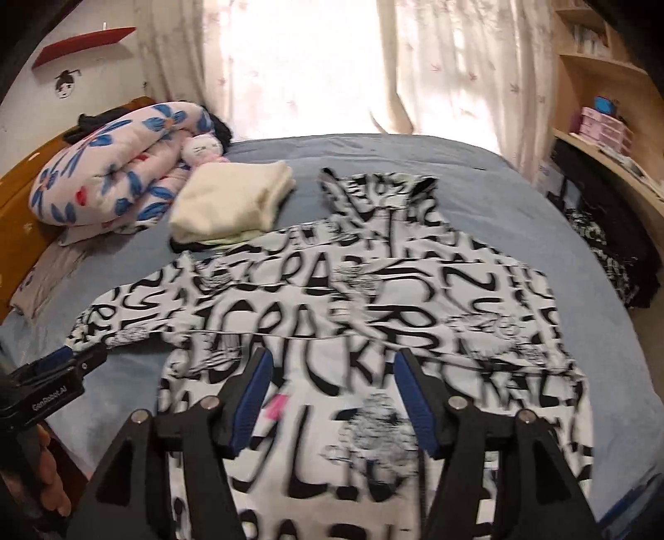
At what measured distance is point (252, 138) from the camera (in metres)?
1.169

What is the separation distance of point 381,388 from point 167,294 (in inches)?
16.64

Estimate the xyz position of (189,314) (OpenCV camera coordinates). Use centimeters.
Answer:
(-22.8, 4.5, 35.6)

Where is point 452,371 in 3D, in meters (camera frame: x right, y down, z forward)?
(0.156, 0.111, 0.293)

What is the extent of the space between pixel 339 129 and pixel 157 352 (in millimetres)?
1259

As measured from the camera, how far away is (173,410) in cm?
25.0

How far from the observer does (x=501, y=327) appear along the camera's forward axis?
0.326 m

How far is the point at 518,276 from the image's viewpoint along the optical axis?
15.45 inches

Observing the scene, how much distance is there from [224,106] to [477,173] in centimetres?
127.4

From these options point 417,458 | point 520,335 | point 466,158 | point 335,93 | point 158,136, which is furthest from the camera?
point 335,93

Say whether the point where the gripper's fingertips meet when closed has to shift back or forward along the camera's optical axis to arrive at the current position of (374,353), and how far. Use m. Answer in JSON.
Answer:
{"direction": "forward", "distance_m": 0.177}

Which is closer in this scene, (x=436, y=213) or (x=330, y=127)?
(x=436, y=213)

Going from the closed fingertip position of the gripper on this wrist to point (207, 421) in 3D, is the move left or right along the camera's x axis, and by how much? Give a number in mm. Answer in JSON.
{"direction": "left", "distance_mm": 41}

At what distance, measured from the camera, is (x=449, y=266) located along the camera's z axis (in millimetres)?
425

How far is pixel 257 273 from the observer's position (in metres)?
0.436

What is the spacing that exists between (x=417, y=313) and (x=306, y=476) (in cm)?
25.9

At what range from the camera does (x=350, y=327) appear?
34.7 centimetres

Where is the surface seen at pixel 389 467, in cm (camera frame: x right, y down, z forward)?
(5.6, 18.1, 20.2)

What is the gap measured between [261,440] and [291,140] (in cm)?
124.1

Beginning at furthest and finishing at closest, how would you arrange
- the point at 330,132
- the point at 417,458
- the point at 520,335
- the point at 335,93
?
the point at 330,132
the point at 335,93
the point at 520,335
the point at 417,458

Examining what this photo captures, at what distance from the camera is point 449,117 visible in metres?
0.998

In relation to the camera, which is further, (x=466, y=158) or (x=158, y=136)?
(x=466, y=158)

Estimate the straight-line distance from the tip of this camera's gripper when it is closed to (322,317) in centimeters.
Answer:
23.5

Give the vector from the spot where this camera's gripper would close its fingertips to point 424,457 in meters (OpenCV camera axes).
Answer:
(0.090, 0.135, 0.071)

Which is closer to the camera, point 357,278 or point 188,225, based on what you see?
point 357,278

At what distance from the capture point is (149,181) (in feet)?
2.030

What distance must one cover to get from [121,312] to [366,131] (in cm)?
127.8
